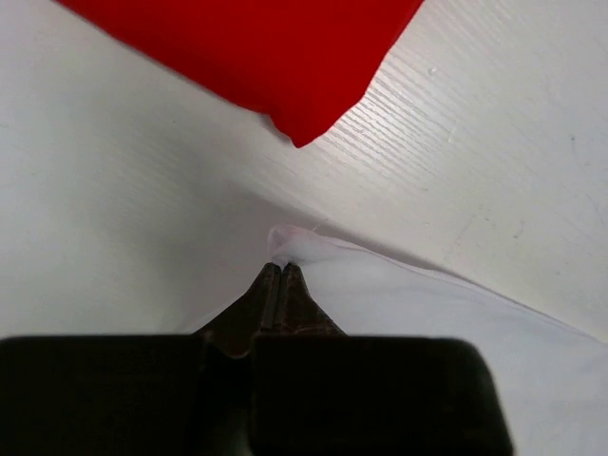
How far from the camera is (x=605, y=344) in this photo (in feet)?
0.848

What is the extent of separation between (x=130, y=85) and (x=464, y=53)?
16.2 cm

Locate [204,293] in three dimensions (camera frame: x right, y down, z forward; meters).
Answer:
(-0.052, 0.035, 0.212)

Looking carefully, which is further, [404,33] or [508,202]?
[508,202]

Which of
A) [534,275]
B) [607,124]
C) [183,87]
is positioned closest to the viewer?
[183,87]

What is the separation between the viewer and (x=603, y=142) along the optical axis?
20.8 cm

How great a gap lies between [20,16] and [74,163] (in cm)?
6.4

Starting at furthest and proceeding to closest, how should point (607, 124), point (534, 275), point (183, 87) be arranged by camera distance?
point (534, 275) → point (607, 124) → point (183, 87)

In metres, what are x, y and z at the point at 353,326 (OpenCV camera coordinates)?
(0.035, 0.058, 0.228)

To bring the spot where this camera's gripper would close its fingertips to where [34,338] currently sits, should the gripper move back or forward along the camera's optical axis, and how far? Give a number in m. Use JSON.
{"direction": "back", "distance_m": 0.114}

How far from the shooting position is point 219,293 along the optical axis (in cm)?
21.3

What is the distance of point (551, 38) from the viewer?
0.611 feet

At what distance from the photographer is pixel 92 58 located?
6.57 inches

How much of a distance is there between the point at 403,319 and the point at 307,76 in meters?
0.154

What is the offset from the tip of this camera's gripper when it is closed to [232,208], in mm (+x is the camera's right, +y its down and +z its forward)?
(-29, -29, 48)

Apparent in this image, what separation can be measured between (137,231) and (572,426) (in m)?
0.340

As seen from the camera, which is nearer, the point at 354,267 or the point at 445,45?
the point at 445,45

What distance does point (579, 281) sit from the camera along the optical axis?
23.8 cm

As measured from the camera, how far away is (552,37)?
186 millimetres

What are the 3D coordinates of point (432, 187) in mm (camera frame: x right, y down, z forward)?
(75, -24, 206)

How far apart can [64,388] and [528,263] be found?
257 mm

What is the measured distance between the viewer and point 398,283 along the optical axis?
0.221 meters

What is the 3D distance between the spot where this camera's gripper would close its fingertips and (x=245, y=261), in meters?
0.063

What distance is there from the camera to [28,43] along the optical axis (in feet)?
0.533

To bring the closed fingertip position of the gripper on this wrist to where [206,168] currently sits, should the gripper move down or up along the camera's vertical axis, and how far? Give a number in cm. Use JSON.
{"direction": "up", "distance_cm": 4.9}

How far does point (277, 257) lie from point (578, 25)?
7.59 inches
